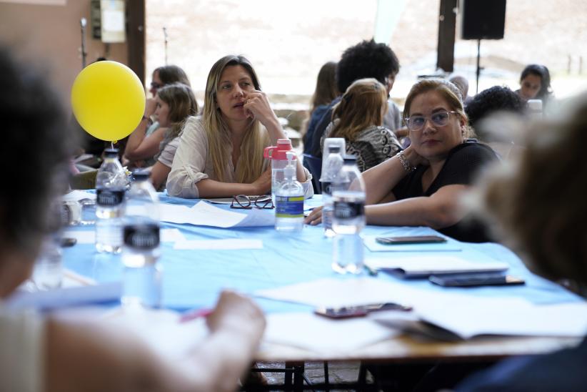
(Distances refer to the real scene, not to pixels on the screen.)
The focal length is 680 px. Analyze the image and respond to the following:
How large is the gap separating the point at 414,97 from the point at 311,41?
16.8 ft

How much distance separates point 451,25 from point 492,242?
228 inches

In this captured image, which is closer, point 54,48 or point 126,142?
point 126,142

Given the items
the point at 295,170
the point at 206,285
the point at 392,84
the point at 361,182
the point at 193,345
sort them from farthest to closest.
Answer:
the point at 392,84 > the point at 295,170 > the point at 361,182 > the point at 206,285 > the point at 193,345

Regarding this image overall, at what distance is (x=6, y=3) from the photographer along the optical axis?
7094mm

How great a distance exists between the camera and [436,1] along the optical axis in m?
7.71

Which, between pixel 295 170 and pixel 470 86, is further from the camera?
pixel 470 86

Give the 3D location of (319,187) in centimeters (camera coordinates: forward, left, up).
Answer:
(404, -16, 5)

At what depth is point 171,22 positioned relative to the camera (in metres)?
7.46

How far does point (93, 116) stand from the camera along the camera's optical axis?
11.3 ft

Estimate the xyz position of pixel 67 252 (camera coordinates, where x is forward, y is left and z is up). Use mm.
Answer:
(2043, 683, -172)

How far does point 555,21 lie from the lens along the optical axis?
7562mm

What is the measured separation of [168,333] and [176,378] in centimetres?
30

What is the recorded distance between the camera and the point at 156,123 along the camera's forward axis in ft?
16.9

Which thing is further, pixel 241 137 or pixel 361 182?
pixel 241 137

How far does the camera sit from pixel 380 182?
2.90m

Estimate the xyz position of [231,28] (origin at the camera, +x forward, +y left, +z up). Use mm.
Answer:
(7543, 690, 1869)

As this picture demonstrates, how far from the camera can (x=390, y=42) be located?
7.47 metres

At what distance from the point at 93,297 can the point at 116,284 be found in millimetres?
59

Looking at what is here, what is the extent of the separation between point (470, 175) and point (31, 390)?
77.0 inches

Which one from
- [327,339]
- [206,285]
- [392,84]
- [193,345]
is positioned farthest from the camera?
[392,84]

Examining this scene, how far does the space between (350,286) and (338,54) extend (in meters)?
6.33

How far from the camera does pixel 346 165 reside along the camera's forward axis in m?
2.07
